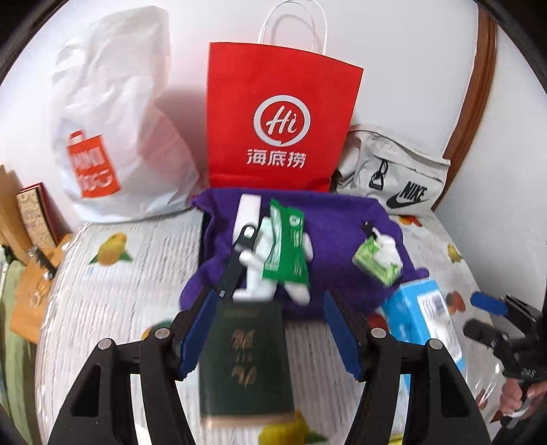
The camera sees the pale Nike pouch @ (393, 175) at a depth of 36.3 centimeters.
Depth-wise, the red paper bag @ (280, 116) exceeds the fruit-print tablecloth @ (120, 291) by 4.8 centimeters.
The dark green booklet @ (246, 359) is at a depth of 15.3 centimeters.
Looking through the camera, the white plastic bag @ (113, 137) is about 17.3 centimeters away.
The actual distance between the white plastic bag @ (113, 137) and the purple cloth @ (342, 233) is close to 38.0 centimeters.
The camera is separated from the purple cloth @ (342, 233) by 36.1 centimeters.
